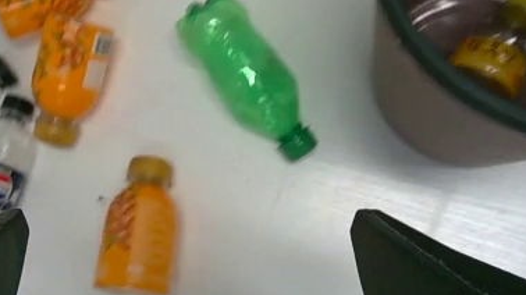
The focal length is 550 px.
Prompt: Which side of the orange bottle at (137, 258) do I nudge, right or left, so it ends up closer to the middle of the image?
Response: Left

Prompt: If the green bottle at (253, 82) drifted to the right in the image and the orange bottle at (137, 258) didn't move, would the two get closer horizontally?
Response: No

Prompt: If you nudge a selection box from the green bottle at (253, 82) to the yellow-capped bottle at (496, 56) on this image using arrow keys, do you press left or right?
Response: Right

